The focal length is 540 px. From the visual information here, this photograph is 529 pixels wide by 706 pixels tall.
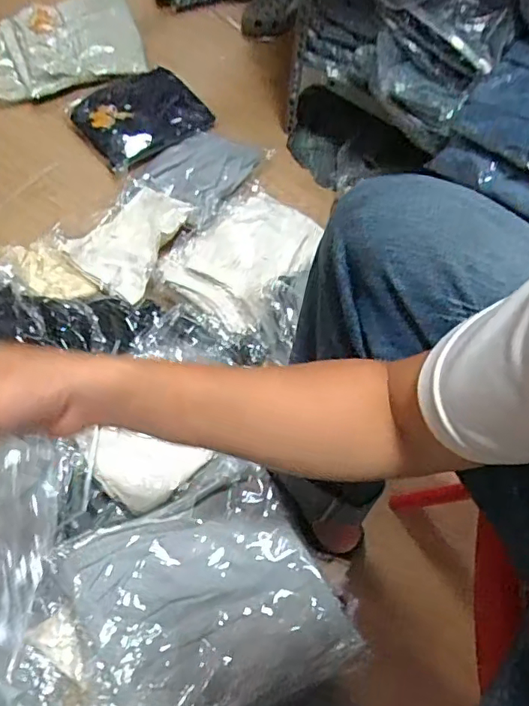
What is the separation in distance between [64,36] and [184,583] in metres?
1.157

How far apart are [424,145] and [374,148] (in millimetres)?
121

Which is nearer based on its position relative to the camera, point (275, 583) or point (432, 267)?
point (432, 267)

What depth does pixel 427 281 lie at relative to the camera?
409 millimetres

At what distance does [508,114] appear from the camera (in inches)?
32.54

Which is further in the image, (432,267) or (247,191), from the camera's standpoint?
(247,191)

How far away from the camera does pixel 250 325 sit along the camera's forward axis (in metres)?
0.866

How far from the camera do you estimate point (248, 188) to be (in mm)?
1017

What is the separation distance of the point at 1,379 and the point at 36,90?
1083mm

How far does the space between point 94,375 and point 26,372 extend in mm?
42

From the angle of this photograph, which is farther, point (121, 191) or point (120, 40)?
point (120, 40)

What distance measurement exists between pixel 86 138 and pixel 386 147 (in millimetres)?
589

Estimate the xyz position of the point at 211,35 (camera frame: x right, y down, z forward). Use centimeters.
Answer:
(-13.0, -72.0, 130.5)

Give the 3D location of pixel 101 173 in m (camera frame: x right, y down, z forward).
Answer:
(-0.329, -0.352, 1.082)

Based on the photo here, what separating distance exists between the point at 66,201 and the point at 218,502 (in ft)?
2.423

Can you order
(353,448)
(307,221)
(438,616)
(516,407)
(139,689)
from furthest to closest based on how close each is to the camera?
(307,221) > (438,616) > (139,689) > (353,448) > (516,407)

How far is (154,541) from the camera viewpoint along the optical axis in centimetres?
56.1

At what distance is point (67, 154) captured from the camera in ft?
3.583

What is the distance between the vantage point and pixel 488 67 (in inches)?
33.92

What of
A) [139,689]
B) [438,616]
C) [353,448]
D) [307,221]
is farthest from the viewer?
[307,221]

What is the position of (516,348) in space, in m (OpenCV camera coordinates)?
(0.126, 0.000, 0.288)

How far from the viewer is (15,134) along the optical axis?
44.06 inches

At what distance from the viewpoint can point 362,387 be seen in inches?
15.61
